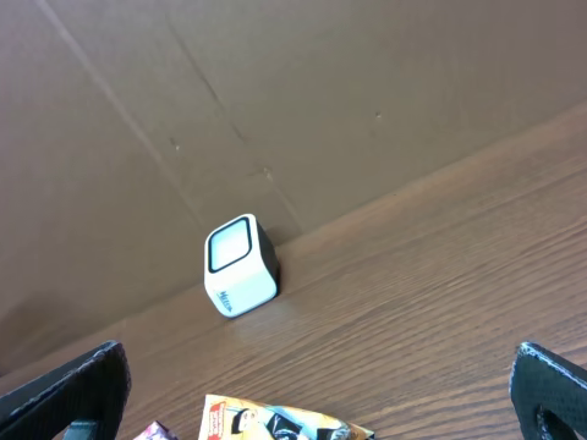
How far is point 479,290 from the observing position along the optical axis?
0.346 m

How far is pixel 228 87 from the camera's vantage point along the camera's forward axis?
585 mm

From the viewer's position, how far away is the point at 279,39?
21.58 inches

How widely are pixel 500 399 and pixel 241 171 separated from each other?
0.485 metres

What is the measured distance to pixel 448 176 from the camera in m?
0.560

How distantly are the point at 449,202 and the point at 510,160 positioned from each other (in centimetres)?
10.1

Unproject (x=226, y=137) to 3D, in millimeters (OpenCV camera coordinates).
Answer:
(-102, -127, 619)

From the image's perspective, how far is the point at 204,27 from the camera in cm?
55.3

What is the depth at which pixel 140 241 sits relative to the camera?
0.722 meters

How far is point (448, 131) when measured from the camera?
57.3 cm

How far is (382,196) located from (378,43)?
22.4cm

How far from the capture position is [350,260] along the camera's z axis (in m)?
0.513

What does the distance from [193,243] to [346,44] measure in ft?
1.355

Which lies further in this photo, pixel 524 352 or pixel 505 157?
pixel 505 157

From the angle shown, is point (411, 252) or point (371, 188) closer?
point (411, 252)

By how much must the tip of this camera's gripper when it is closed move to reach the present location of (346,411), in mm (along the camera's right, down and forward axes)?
(38, 120, 223)

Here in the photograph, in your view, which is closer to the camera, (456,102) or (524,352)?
(524,352)

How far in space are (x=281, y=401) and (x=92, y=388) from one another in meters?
0.316

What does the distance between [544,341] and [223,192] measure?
1.657 feet

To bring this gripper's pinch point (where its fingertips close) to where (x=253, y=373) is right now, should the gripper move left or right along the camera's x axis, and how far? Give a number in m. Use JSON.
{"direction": "left", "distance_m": 0.047}

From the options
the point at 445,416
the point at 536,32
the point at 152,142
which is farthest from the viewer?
the point at 152,142

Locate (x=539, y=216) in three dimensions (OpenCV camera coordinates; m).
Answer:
(0.248, -0.003, 0.382)

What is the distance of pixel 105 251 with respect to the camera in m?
0.740

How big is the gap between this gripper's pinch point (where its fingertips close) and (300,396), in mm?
295

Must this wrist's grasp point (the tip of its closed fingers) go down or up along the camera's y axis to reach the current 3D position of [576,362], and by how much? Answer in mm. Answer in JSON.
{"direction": "down", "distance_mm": 59}

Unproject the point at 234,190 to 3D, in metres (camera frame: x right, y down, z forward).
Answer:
(-0.096, -0.049, 0.656)

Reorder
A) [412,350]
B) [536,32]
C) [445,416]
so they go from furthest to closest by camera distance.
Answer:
1. [536,32]
2. [412,350]
3. [445,416]
